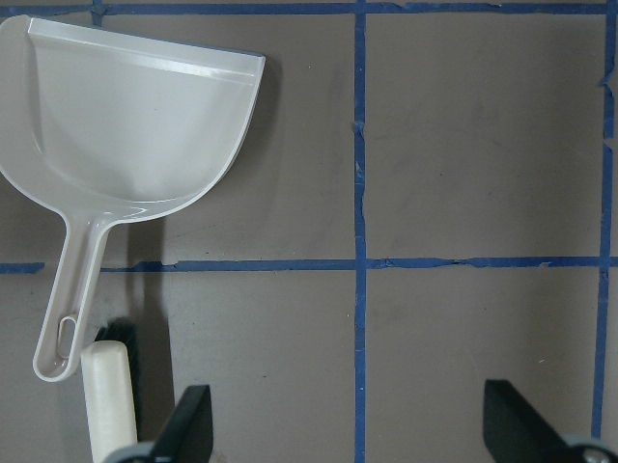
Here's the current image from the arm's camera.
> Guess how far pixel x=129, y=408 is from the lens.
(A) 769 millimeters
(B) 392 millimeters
(B)
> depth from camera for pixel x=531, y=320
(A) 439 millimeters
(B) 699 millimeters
(A)
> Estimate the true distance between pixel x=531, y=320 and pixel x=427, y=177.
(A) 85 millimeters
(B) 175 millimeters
(B)
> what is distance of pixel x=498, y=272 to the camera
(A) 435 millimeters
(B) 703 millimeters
(A)
